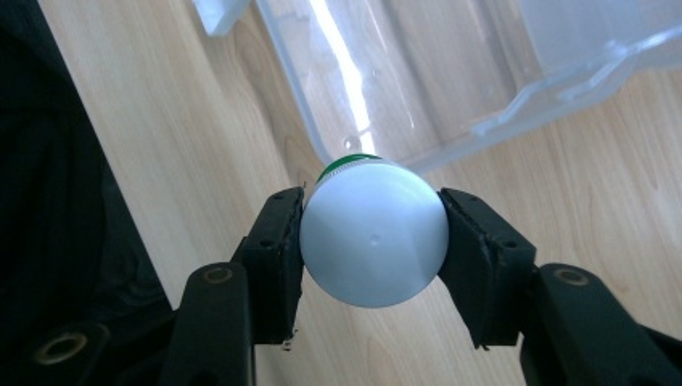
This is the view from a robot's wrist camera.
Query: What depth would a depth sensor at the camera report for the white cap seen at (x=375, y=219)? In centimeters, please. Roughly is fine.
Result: 9cm
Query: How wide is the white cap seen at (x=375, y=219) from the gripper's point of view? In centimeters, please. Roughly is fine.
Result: 4cm
